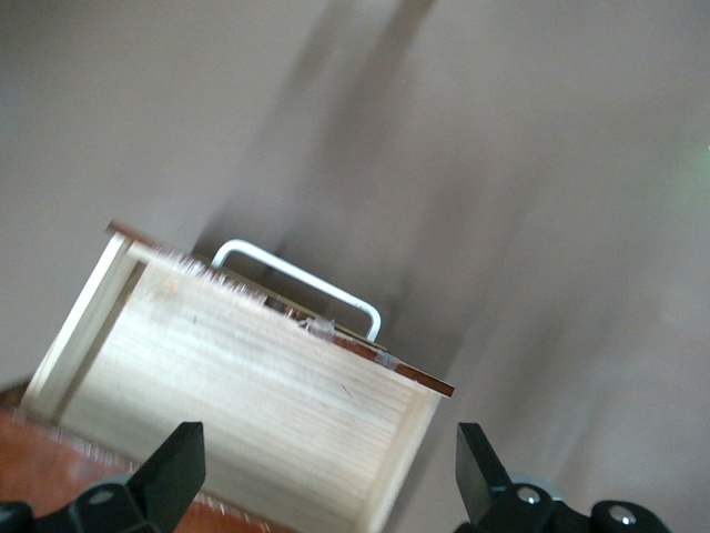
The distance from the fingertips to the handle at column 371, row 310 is 38.3 cm.
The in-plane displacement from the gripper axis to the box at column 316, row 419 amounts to 3.2 cm to the left and 11.0 cm down.
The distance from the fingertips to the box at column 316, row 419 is 28.5 cm.
